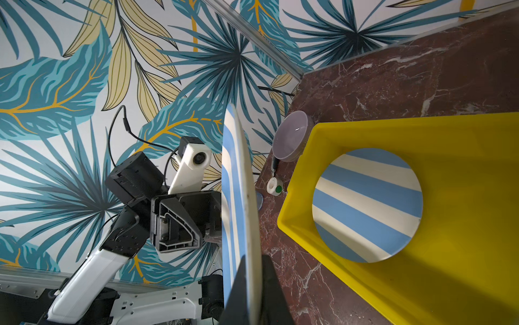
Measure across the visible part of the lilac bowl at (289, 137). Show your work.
Real size ≈ 15.9 cm
Edges: (281, 160), (302, 111)
Size in pixels = √((302 − 281)² + (160 − 111)²) = 53 px
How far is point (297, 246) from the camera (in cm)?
47.0
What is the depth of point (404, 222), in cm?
27.4
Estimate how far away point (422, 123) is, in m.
0.251
